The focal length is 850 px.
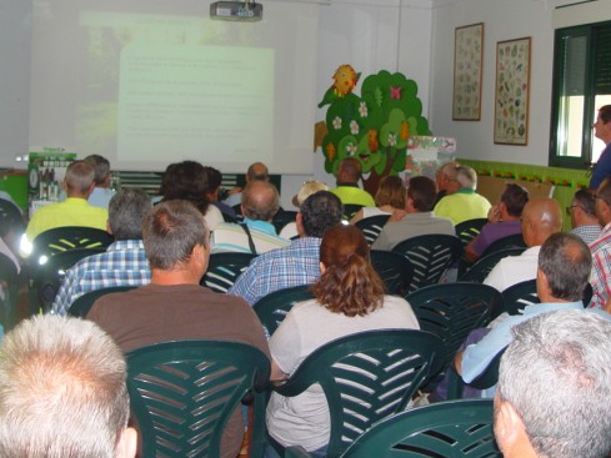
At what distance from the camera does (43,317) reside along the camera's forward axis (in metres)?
1.33

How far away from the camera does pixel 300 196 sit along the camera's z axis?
5967 mm

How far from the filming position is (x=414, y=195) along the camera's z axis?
5.11 metres

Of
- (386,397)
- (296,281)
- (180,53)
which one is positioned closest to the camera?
(386,397)

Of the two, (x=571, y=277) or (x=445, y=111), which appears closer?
(x=571, y=277)

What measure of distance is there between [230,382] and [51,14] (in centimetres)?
748

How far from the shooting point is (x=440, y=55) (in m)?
10.7

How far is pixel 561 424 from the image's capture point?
1333 mm

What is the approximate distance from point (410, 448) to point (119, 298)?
0.98 m

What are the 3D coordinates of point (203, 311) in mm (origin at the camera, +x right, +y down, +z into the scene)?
(-312, 251, 2618)

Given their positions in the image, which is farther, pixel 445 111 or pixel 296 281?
pixel 445 111

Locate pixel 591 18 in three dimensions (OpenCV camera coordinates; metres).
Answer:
(2.62, -1.94, 7.67)

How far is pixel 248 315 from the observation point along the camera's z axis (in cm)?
268

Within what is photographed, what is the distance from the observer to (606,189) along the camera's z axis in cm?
453

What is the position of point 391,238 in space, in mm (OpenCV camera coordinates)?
(506, 58, 4984)

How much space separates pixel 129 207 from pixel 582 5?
5.67 metres

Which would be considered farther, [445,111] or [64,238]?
[445,111]

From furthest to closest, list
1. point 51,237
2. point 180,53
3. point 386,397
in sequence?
point 180,53, point 51,237, point 386,397

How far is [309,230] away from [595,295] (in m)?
1.49

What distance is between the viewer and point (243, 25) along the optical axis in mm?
9608

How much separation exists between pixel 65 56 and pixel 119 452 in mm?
8559

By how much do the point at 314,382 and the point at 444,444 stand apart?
629 millimetres

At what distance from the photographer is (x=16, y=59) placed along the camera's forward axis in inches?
382
